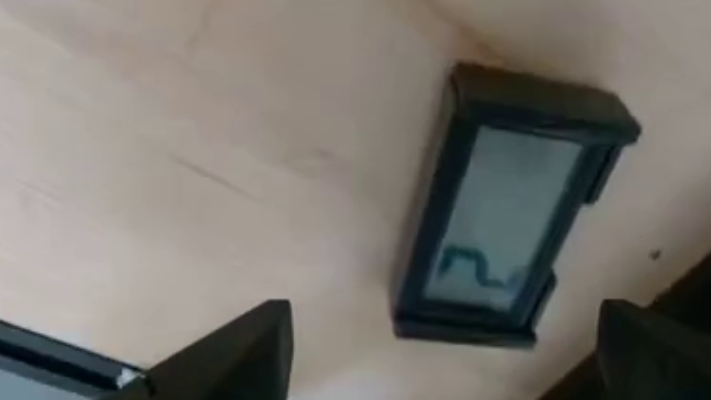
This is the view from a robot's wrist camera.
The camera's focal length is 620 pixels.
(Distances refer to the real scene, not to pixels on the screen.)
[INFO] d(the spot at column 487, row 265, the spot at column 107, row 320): 10cm.
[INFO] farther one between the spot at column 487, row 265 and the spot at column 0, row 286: The spot at column 0, row 286.
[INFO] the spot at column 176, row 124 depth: 13cm.
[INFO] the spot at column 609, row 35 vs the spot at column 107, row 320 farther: The spot at column 107, row 320.
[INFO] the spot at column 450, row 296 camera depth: 14cm.
